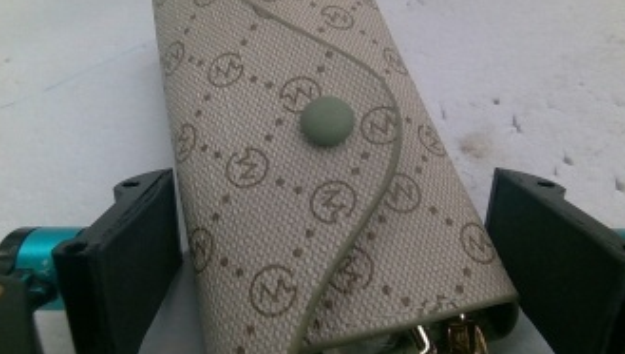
What is the direct line distance between the key pouch at 310,191 and the spot at pixel 249,328? Use centimetres. Say it as you would aloud. Three centimetres
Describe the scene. A patterned pouch with a curved flap and a round snap lies between two black gripper fingers on a pale, marked surface. Some metal hardware shows at its open lower end, and bright teal parts are visible by the gripper.
i need the depth for the spot at pixel 90,345
Use centimetres. Say it as you would aloud. Six centimetres
is the key pouch at 310,191 behind the spot at pixel 458,120 depth-wise
Reply YES or NO. NO
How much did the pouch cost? Can't tell from the photo.
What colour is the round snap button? The round snap button is a muted grey-green.
Guess how far the spot at pixel 249,328 is from the lens. Use centimetres. Say it as you would aloud. Seven centimetres
